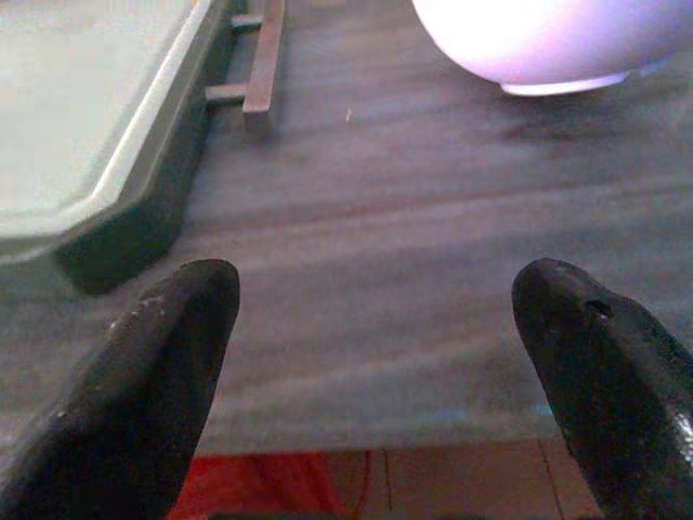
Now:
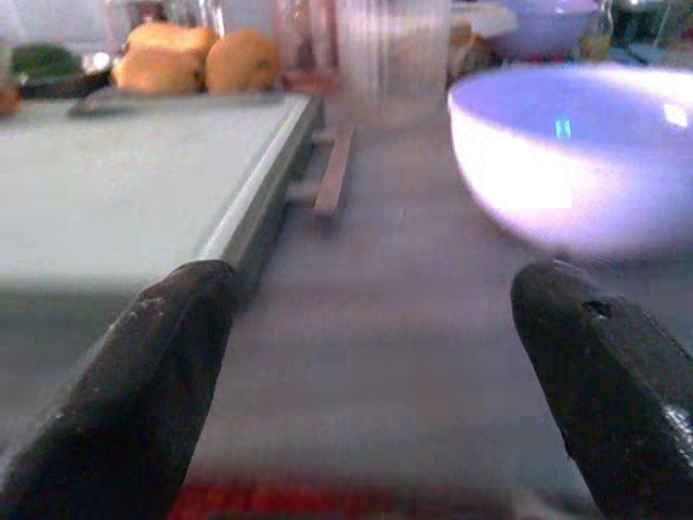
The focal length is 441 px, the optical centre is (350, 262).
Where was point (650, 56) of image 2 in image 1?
out of view
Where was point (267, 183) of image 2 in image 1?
[179, 83]
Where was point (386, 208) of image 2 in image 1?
[332, 104]
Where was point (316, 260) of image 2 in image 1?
[253, 177]
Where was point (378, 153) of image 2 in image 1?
[316, 36]
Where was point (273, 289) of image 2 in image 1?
[202, 220]
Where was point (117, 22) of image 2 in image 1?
out of view
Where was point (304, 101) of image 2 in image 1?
out of view
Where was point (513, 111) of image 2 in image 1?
out of view
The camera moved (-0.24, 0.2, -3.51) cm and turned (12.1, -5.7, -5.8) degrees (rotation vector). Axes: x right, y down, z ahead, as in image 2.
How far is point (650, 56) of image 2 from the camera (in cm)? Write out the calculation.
In image 1: out of view, so can't triangulate
Depth ~ 46.4 cm
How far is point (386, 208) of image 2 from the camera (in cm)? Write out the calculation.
In image 1: (332, 104)
Lens distortion: small
With the camera's turn undone = (332, 104) rotated by (-12.1, 5.7, 5.8) degrees = (387, 204)
Shift in y = 204 - 208 = -4 px, too small to triangulate
Depth ~ 24.3 cm
